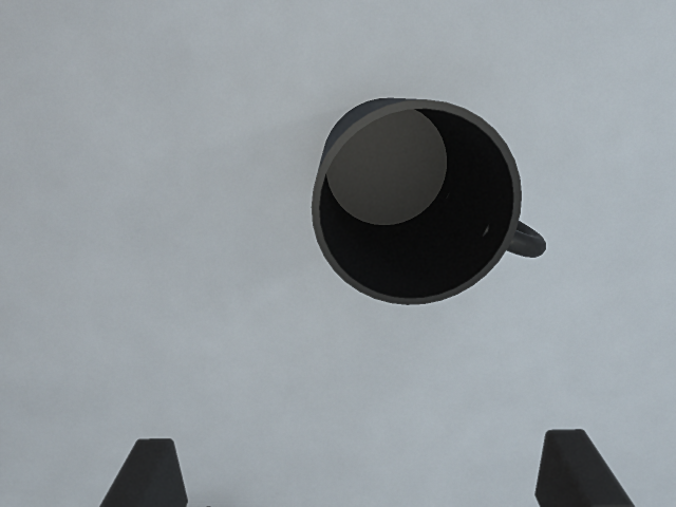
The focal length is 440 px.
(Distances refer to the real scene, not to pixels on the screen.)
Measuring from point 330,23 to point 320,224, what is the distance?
14.3 cm

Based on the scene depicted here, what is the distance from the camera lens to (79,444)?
353mm

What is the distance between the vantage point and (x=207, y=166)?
0.279 metres

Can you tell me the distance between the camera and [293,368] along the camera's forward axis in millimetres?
329

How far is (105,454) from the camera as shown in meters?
0.356

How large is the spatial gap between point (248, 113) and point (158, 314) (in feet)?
0.505

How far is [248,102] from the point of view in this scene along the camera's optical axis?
0.267m

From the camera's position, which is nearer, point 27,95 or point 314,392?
point 27,95

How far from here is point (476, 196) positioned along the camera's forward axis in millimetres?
215

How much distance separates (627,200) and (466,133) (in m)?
0.159

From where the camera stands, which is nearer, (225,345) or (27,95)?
(27,95)

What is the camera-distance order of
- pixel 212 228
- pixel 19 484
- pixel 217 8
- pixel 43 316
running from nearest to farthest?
1. pixel 217 8
2. pixel 212 228
3. pixel 43 316
4. pixel 19 484

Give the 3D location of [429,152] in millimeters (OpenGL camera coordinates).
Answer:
(56, 62, -273)

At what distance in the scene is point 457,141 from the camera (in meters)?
0.229

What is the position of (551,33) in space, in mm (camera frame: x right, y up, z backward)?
(123, 126, -254)

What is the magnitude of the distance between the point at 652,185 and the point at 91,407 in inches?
16.79

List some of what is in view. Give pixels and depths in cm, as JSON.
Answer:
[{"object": "mug", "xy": [417, 201], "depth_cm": 28.3}]

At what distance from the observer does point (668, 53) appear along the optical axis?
25.8 centimetres
